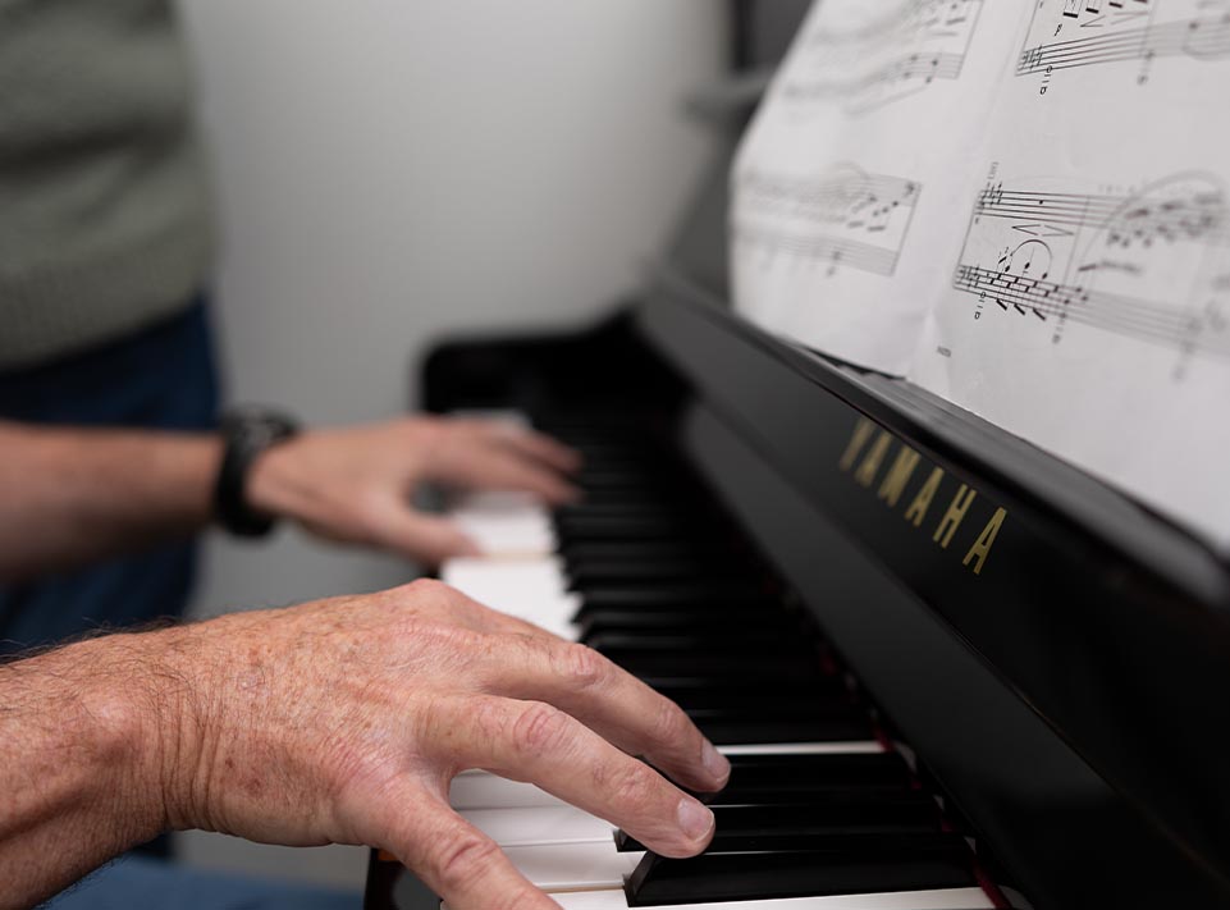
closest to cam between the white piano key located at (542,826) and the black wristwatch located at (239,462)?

white piano key

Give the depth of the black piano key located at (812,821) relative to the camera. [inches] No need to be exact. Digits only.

15

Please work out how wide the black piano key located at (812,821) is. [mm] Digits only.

12

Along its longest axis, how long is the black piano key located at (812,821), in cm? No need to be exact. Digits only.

9

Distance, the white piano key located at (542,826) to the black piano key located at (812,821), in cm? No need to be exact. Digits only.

7

